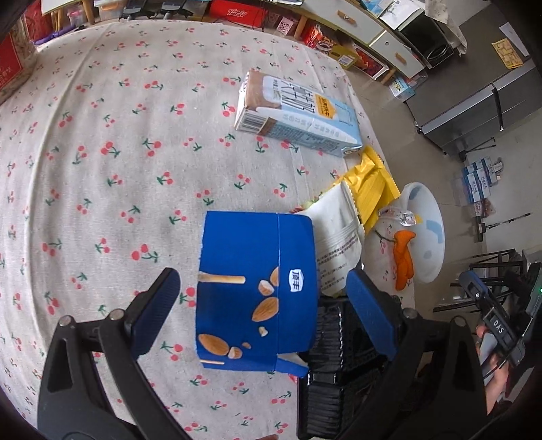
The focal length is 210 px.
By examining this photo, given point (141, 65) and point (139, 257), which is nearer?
point (139, 257)

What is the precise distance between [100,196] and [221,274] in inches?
4.04

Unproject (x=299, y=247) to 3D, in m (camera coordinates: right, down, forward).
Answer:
(0.022, 0.021, 0.122)

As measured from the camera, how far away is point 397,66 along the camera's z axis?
2.891 ft

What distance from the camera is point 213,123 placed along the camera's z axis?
0.532 ft

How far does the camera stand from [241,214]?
0.129m

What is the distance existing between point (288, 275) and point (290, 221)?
0.033 m

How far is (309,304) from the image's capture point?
10.8 cm

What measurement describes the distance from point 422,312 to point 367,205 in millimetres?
1028

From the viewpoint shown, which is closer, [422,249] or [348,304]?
[348,304]

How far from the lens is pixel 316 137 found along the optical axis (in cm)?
17.0

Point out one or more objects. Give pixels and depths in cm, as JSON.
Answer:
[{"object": "cherry-print cloth", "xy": [102, 152], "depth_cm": 12.1}, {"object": "white pouch", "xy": [339, 234], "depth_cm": 14.5}, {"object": "blue snack box", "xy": [256, 288], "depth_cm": 11.2}]

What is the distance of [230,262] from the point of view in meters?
0.117

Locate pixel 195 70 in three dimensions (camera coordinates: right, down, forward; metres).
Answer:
(-0.068, -0.145, 0.168)

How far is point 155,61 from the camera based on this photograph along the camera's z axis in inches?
6.03

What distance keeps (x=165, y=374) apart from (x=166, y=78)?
0.250 m

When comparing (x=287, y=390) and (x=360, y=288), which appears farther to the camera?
(x=287, y=390)

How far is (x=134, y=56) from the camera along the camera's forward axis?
0.472 ft
